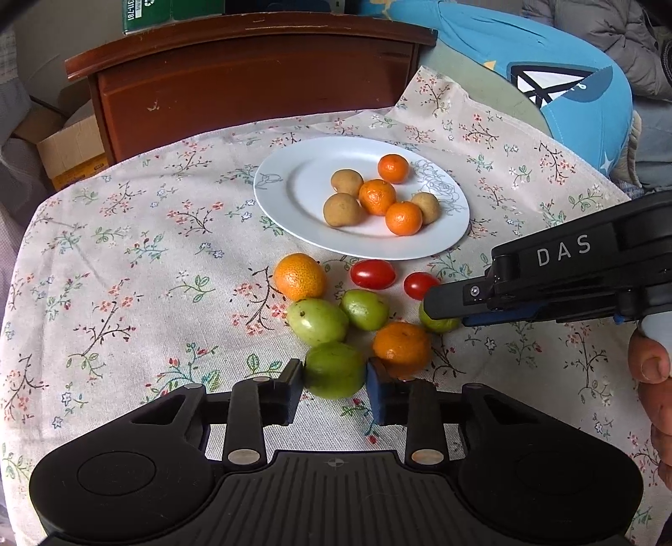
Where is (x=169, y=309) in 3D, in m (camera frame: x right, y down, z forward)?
(-0.113, 0.013, 0.190)

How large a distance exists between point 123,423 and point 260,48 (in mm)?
386

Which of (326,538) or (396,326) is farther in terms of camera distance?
(396,326)

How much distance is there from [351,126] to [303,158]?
0.469 feet

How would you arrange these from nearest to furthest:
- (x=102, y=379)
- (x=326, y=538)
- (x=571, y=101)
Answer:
(x=326, y=538), (x=102, y=379), (x=571, y=101)

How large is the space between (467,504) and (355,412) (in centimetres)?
11.8

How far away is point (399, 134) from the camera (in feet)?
1.299

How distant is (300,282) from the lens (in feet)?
0.607

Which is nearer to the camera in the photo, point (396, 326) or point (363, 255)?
point (396, 326)

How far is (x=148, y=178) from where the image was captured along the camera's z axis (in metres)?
0.283

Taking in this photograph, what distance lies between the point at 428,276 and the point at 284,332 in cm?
10.3

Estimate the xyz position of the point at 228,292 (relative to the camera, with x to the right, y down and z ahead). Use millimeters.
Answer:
(-73, 1, 203)

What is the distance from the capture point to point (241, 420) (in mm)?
76

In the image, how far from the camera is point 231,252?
227 mm

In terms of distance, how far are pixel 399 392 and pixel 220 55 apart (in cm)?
37.5

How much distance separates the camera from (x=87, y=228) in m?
0.233

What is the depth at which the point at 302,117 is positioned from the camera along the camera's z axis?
380 millimetres

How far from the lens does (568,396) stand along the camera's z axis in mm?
166

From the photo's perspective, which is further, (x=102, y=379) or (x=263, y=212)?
(x=263, y=212)

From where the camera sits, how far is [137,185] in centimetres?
27.6

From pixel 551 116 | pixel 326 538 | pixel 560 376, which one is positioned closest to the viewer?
pixel 326 538

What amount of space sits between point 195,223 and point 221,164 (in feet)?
0.338

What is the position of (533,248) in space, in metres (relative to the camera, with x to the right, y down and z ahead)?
(0.067, -0.014, 0.091)
